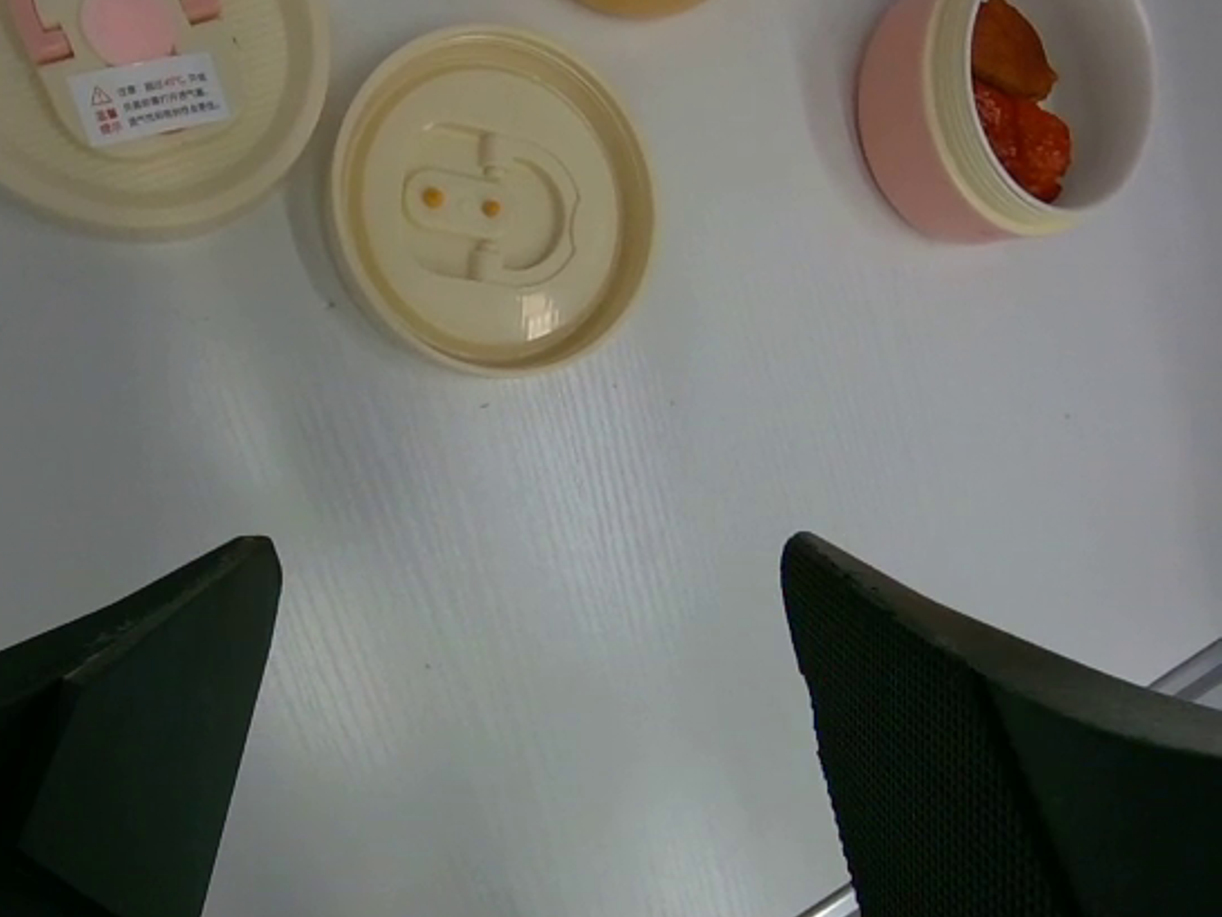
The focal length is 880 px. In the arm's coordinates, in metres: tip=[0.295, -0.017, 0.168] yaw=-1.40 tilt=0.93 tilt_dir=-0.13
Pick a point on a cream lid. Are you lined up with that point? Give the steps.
Cream lid: at (492, 191)
Spot straight below the gripper: (357, 506)
Error right in the picture: about 0.046 m
Error up in the picture: about 0.107 m
Picture right, in the arm's axes = (cos(yaw), sin(yaw)) = (cos(-1.40), sin(-1.40)) = (0.170, -0.985)
Picture up, in the arm's axes = (-sin(yaw), cos(yaw)) = (0.985, 0.170)
Move = error right * picture right + error up * picture up = 0.046 * (0.170, -0.985) + 0.107 * (0.985, 0.170) = (0.113, -0.027) m
Goal = tip + move = (0.295, -0.017) + (0.113, -0.027) = (0.408, -0.044) m
Distance to move = sqrt(0.113^2 + (-0.027)^2) = 0.116 m
Lined up (within 0.02 m)? 0.116 >= 0.02, so no
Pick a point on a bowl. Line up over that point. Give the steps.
Bowl: at (936, 169)
Spot straight below the gripper: (357, 506)
Error right in the picture: about 0.220 m
Error up in the picture: about 0.126 m
Picture right, in the arm's axes = (cos(yaw), sin(yaw)) = (cos(-1.40), sin(-1.40)) = (0.170, -0.985)
Picture up, in the arm's axes = (-sin(yaw), cos(yaw)) = (0.985, 0.170)
Move = error right * picture right + error up * picture up = 0.220 * (0.170, -0.985) + 0.126 * (0.985, 0.170) = (0.162, -0.195) m
Goal = tip + move = (0.295, -0.017) + (0.162, -0.195) = (0.457, -0.212) m
Distance to move = sqrt(0.162^2 + (-0.195)^2) = 0.254 m
Lined up before moving (within 0.02 m)? 0.254 >= 0.02, so no
